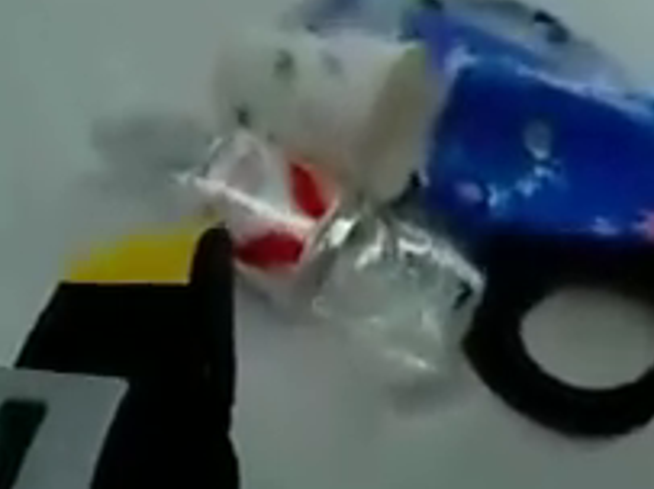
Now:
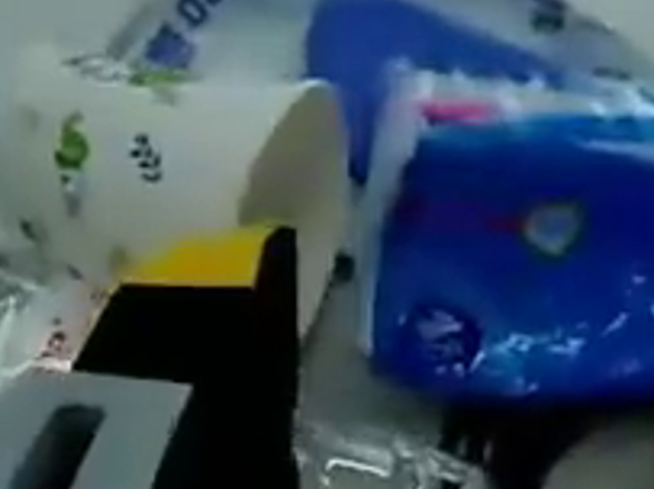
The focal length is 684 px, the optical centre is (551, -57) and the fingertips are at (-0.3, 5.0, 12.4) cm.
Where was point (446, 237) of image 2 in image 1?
[475, 138]
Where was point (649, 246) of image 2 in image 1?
[600, 157]
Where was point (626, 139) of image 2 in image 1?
[591, 94]
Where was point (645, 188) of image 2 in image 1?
[599, 119]
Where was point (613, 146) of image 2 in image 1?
[580, 92]
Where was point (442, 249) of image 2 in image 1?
[472, 144]
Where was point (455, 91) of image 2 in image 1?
[487, 59]
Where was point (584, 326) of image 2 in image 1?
[554, 199]
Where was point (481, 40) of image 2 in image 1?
[511, 46]
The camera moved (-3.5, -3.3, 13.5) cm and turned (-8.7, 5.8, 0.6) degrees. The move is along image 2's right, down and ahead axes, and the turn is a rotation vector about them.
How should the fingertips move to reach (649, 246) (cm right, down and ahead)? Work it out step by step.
Same point in image 1: (600, 157)
Lens distortion: large, but it has little effect on this depth
Corrected for the turn = (600, 157) rotated by (8.7, -5.8, -0.6) degrees = (532, 47)
Shift in y = 47 - 246 = -199 px
Pixels from centre = 47 - (-57) = 104 px
Depth = (focal length * move down - pixels from centre * move ahead) / shift = (684 * (-3.3) - 104 * 13.5) / (-199) = (-2257.2 - 1404) / (-199) = -3661.2 / (-199) = 18.4 cm
Right of the camera ~ 2.8 cm
Down from the camera ~ 8.8 cm
Offset = (right, down, depth) - fingertips = (2.8, 8.8, 18.4) - (-0.3, 5.0, 12.4) = (3.1, 3.8, 6.0) cm
Would closing now pinch that exact spot? no
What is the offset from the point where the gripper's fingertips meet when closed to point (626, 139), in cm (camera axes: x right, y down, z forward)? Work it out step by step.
Same point in image 1: (591, 94)
Lens distortion: small
Corrected for the turn = (591, 94) rotated by (8.7, -5.8, -0.6) degrees = (522, -12)
Shift in y = -12 - 139 = -151 px
Pixels from centre = -12 - (-57) = 45 px
Depth = (focal length * move down - pixels from centre * move ahead) / shift = (684 * (-3.3) - 45 * 13.5) / (-151) = (-2257.2 - 607.5) / (-151) = -2864.7 / (-151) = 19.0 cm
Right of the camera ~ 2.1 cm
Down from the camera ~ 5.6 cm
Offset = (right, down, depth) - fingertips = (2.1, 5.6, 19.0) - (-0.3, 5.0, 12.4) = (2.4, 0.6, 6.6) cm
Would closing now pinch that exact spot? no
